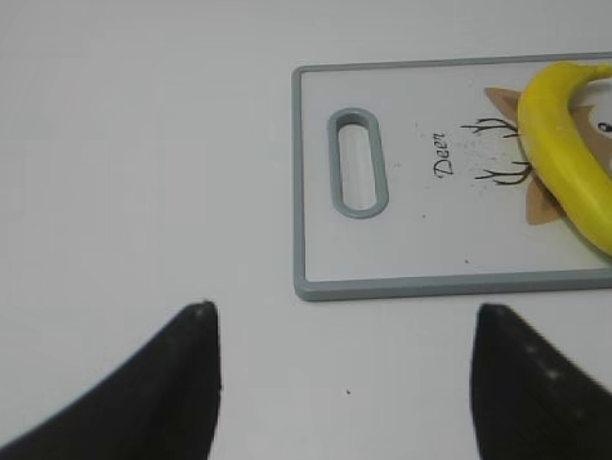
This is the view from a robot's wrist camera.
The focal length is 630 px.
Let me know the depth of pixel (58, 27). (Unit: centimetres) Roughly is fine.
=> 60 centimetres.
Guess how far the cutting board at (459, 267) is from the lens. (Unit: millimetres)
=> 407 millimetres.
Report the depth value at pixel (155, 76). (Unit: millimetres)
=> 551 millimetres.
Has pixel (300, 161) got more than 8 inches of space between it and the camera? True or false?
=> True.
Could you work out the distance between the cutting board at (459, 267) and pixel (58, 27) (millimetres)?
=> 444 millimetres.
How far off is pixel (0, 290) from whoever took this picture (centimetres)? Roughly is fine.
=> 42 centimetres.
